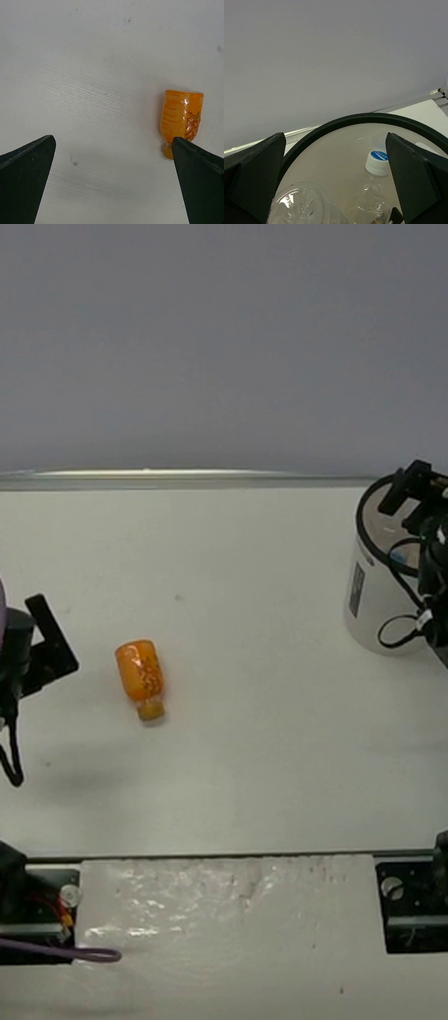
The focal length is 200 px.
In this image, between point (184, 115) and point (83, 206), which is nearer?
point (184, 115)

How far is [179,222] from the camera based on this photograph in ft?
1.158

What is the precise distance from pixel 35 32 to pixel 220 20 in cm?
35.3

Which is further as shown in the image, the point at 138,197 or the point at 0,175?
the point at 138,197

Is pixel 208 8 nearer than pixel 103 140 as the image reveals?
No

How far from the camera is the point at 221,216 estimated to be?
7.7cm

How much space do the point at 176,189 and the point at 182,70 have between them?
0.723 feet

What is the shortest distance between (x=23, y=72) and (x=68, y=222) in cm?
25.8

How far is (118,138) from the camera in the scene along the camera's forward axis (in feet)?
1.135

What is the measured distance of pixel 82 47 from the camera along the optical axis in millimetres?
348

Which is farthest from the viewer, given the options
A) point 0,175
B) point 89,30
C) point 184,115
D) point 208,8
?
point 208,8

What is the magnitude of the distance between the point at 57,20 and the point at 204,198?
1.142ft

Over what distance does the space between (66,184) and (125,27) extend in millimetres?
291

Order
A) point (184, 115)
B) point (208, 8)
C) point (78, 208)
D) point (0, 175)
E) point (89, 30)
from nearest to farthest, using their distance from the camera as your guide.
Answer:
point (0, 175) < point (184, 115) < point (78, 208) < point (89, 30) < point (208, 8)

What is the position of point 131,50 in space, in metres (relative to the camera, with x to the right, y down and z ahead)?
(0.036, -0.110, 0.360)

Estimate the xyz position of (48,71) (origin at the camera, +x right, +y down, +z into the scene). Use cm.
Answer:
(-10.5, -6.8, 33.7)

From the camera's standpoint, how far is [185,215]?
35.5cm

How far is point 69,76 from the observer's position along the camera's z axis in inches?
13.43

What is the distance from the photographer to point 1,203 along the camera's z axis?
0.084 m

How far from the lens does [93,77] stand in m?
0.347

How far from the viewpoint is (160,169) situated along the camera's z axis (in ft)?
1.160

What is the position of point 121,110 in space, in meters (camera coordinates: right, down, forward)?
(0.017, -0.002, 0.350)

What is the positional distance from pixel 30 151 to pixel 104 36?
11.40 inches
